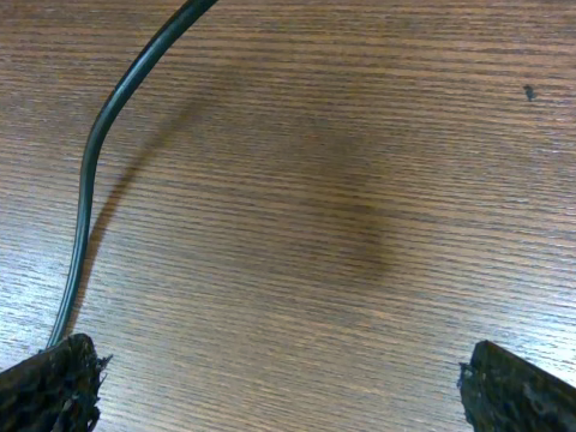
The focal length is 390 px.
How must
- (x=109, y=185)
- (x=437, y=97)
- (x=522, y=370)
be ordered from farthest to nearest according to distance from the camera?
(x=109, y=185) → (x=437, y=97) → (x=522, y=370)

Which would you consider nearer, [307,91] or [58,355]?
[58,355]

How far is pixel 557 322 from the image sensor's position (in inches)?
4.87

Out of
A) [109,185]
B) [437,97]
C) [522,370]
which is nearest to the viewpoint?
[522,370]

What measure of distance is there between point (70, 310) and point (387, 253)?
5.18 inches

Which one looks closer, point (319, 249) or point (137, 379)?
point (319, 249)

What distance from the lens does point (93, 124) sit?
0.492ft

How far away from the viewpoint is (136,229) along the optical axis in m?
0.151

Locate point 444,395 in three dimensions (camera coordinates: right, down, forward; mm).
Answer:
(54, 62, 134)

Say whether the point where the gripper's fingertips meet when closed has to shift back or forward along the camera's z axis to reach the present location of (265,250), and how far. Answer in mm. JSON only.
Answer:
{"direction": "forward", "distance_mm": 47}

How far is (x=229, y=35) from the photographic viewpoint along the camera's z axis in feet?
0.441

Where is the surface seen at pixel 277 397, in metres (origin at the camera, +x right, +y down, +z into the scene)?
(-0.004, 0.069, 0.148)

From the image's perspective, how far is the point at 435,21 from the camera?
0.395 feet

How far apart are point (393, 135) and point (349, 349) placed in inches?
3.00

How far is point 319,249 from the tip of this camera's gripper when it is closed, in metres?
0.050

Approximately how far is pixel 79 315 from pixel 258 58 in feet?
0.415

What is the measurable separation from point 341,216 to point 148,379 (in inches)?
4.10

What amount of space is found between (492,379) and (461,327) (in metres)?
0.047

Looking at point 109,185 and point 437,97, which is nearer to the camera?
point 437,97

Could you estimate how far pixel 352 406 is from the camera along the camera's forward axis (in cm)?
14.2

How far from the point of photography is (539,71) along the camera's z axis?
0.381 feet

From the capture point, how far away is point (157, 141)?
0.475 ft

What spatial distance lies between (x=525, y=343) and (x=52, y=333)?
7.21 inches

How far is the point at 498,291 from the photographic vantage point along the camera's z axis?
0.126 m

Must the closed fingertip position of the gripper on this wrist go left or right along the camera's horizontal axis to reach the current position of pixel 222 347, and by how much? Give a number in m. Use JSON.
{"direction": "left", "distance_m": 0.024}

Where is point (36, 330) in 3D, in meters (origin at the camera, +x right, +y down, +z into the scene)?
(-0.110, 0.050, 0.168)

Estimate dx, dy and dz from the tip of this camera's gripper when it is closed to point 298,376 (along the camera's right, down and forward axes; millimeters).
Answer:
(5, 25, 50)
